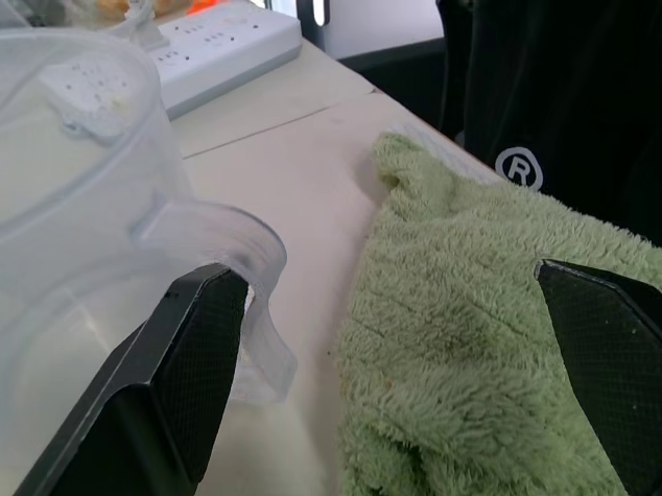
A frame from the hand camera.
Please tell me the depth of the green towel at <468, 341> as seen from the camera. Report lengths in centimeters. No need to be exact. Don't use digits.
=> twelve centimetres
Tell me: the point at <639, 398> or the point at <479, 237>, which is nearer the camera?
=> the point at <639, 398>
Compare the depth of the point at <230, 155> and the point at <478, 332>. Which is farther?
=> the point at <230, 155>
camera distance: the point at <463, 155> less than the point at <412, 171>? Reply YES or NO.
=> NO
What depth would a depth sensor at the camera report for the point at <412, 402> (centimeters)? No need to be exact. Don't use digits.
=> eleven centimetres
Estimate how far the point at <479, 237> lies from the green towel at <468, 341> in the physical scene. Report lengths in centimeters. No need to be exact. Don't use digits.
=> four centimetres
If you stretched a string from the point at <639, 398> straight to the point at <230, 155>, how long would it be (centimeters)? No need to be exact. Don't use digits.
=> twenty-four centimetres
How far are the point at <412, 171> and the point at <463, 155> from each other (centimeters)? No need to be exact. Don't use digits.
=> five centimetres
